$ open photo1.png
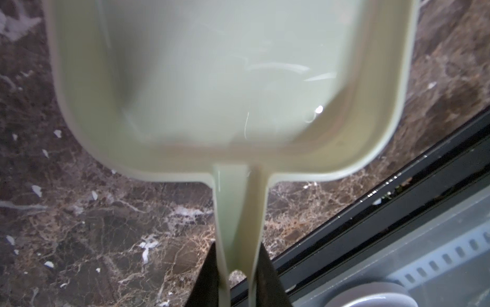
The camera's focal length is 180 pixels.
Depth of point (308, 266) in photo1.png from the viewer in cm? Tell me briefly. Roughly 16.0 cm from the viewpoint.
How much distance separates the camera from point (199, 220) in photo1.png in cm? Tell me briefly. About 13.0 cm.
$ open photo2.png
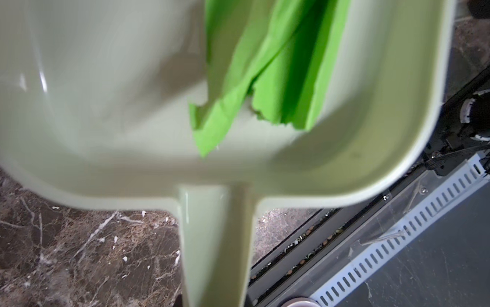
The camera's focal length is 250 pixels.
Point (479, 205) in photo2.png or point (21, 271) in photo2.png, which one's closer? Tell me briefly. Point (21, 271) in photo2.png is closest.
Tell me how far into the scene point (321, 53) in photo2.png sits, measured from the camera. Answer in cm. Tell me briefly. About 7.3 cm from the camera.
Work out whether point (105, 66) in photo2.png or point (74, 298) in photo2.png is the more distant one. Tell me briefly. Point (74, 298) in photo2.png, I'd say.
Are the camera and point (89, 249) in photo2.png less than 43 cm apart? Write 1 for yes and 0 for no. 1
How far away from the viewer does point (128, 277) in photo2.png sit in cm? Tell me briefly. 34.5 cm or so.
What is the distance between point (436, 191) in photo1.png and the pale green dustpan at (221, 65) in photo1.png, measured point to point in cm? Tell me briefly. Just about 17.2 cm.
